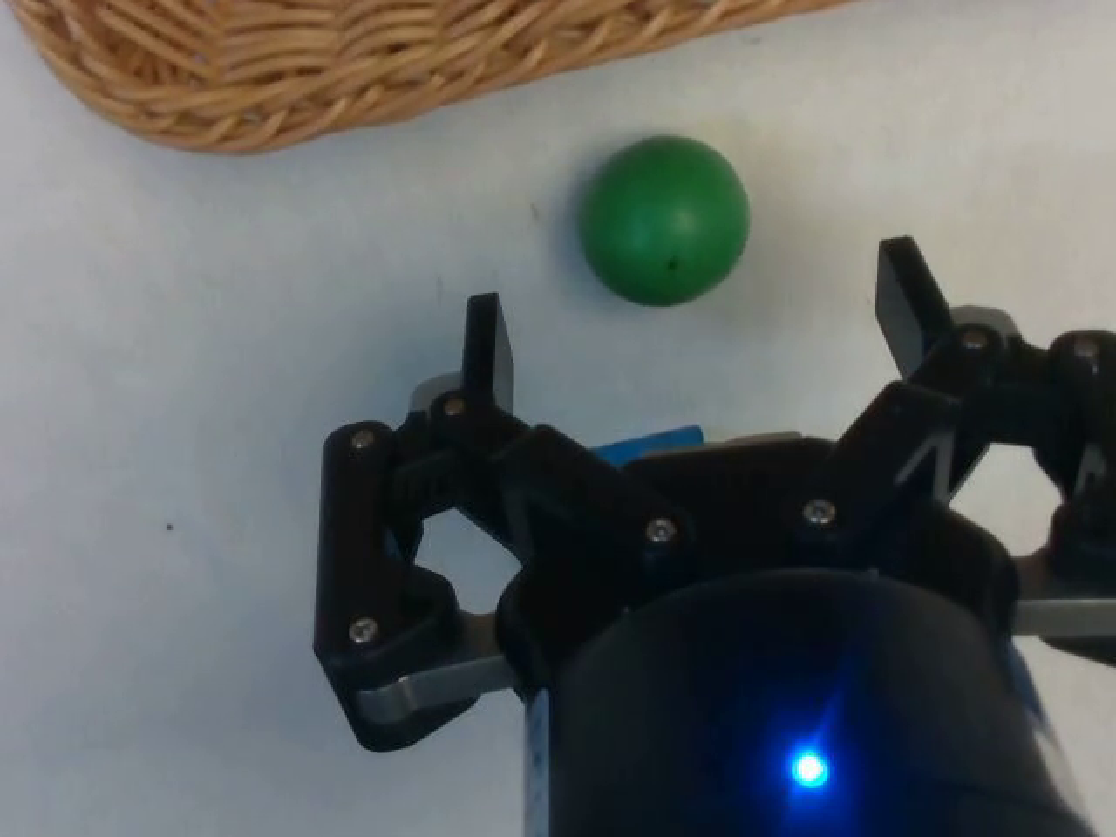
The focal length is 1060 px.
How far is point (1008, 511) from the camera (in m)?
0.371
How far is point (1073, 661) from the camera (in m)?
0.417
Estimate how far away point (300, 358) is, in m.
0.323
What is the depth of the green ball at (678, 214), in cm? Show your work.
Physical size ≈ 4.2 cm
Opposite edges: (588, 259), (741, 183)
Apparent size = sqrt((741 - 588)^2 + (259 - 183)^2) = 171 px
Depth = focal length * physical size / apparent size = 1060 * 4.2 / 171 = 26.0 cm
